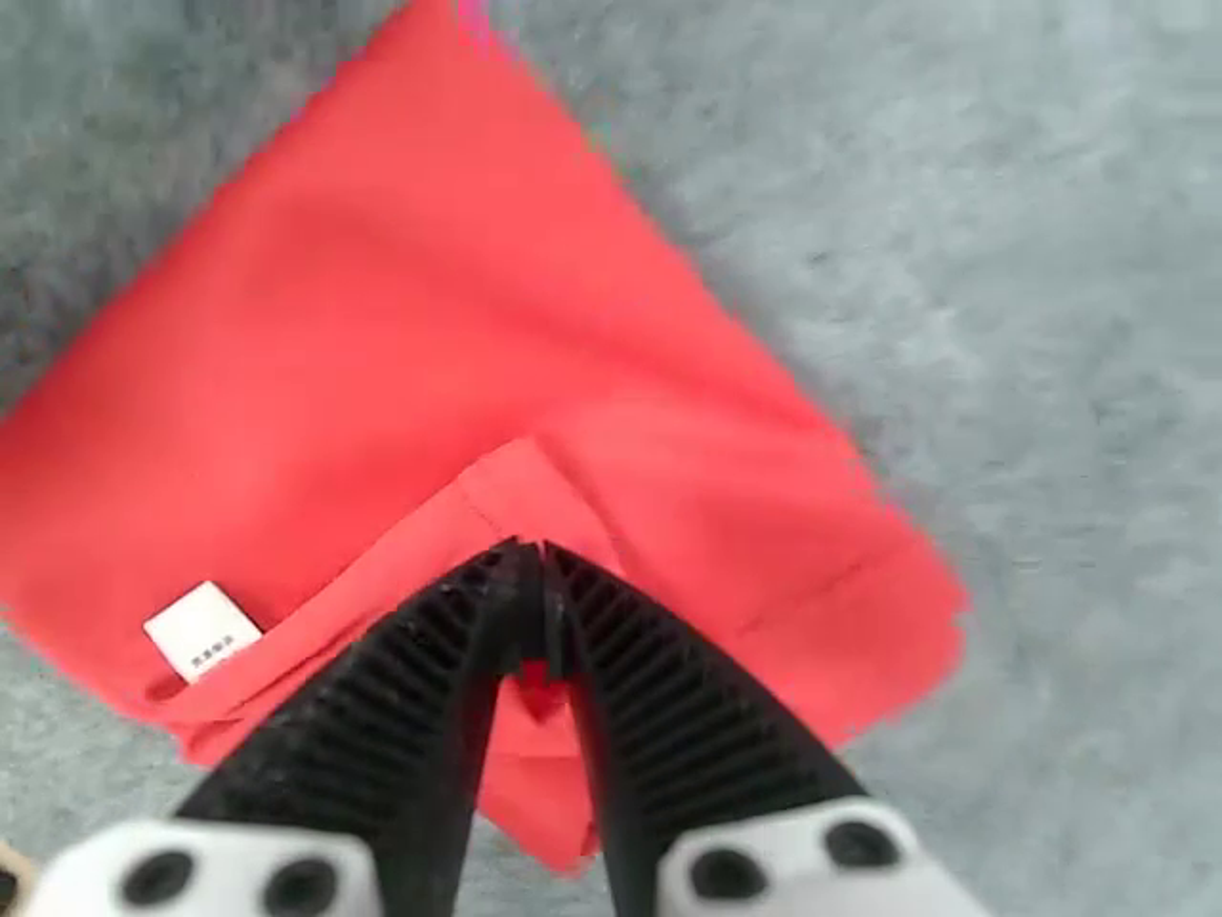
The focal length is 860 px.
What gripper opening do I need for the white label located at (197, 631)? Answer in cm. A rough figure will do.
2 cm
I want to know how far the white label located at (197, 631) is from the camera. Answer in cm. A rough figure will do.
19 cm
